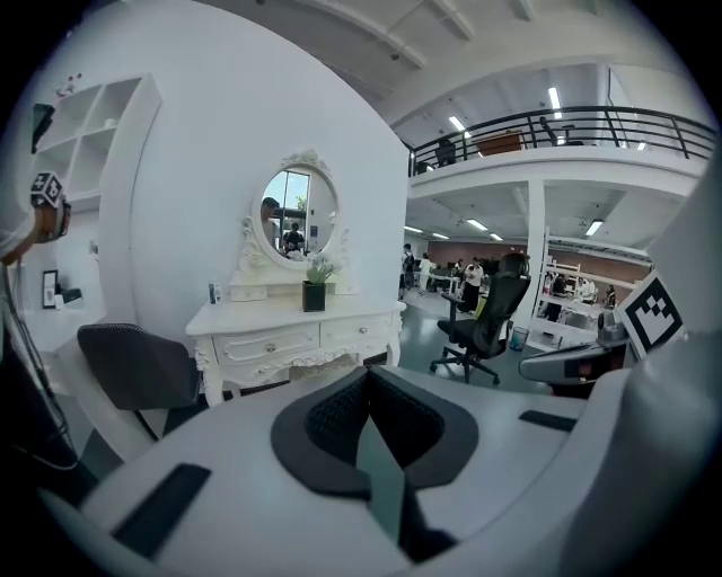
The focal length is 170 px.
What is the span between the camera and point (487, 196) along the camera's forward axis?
258.4 centimetres

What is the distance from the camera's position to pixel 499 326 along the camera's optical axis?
1.067 metres

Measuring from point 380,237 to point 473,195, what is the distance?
2783 millimetres

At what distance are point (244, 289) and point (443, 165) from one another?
4.004 m

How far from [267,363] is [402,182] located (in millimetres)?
1552

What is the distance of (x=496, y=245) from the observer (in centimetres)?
475.9

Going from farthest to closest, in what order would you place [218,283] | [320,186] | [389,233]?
[389,233]
[320,186]
[218,283]

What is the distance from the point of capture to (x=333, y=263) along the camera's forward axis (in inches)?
29.07

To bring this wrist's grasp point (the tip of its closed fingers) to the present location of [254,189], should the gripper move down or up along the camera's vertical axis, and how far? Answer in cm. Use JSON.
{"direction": "up", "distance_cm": 55.0}

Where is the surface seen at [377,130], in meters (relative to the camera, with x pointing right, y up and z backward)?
(0.104, 1.209, -1.055)

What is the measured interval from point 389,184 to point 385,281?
2.572ft

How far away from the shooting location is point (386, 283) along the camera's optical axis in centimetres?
140.0

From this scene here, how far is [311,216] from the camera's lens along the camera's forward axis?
3.168 ft

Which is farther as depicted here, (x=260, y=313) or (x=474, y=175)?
(x=474, y=175)

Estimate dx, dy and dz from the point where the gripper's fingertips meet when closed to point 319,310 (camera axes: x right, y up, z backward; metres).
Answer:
(-0.193, -0.054, -0.587)

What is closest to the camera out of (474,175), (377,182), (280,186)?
(280,186)

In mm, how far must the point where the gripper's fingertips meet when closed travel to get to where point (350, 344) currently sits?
700

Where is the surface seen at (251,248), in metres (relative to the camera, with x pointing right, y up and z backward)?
(-0.581, 0.188, -0.776)

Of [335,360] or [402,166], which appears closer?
[335,360]

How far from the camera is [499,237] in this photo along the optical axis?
15.666ft

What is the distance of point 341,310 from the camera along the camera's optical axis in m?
0.748

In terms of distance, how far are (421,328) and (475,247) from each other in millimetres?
4326

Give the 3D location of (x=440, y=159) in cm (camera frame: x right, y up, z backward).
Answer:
(157.9, 260.0, -288.0)

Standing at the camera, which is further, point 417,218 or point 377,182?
point 417,218

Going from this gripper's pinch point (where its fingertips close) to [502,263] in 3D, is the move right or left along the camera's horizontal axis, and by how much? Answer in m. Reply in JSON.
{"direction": "right", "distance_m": 0.936}

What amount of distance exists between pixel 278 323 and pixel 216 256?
54.1 centimetres

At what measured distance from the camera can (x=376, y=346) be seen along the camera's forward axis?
844 mm
